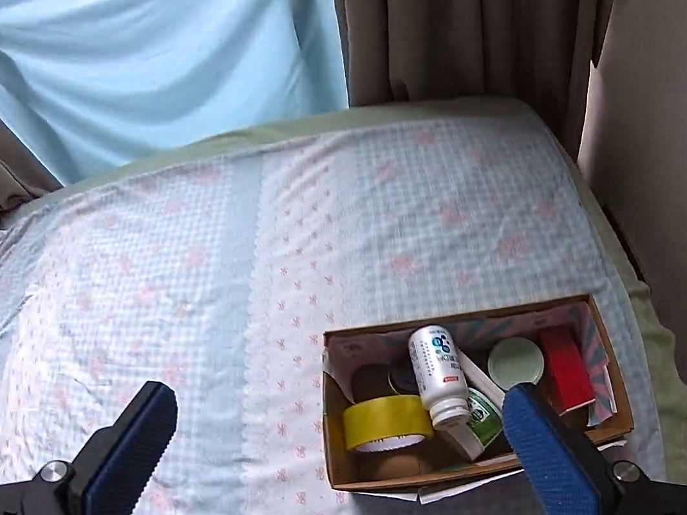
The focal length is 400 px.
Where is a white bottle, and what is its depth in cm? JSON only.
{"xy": [438, 367], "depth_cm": 38.5}
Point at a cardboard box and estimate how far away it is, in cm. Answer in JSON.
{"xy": [613, 382], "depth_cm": 33.7}
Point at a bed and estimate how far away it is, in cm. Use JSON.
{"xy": [181, 298], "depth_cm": 63.0}
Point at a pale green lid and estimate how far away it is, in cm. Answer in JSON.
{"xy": [514, 360], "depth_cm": 42.5}
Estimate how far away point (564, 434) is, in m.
0.08
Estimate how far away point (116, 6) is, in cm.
73.5
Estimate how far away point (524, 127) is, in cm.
68.9
